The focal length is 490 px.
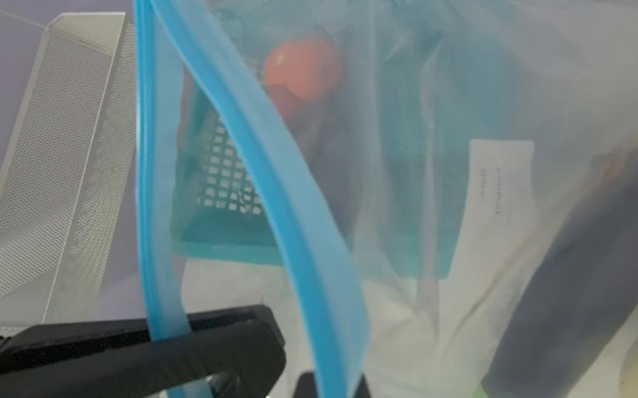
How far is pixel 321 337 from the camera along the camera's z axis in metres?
0.08

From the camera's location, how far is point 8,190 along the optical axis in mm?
557

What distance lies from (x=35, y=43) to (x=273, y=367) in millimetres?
584

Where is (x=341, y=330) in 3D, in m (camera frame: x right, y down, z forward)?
(0.004, 0.018, 0.079)

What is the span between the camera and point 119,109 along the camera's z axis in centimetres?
50.7

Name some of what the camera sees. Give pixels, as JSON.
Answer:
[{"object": "zip-top bag", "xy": [580, 86]}]

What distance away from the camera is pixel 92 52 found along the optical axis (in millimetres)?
589

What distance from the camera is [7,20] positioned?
1.838 feet

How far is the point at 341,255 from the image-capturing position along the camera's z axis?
3.27 inches

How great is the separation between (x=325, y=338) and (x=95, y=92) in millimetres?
602

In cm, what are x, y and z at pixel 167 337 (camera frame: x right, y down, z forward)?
(-4.1, 3.4, 14.2)

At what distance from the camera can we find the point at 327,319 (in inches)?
3.06

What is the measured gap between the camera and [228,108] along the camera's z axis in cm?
8.5
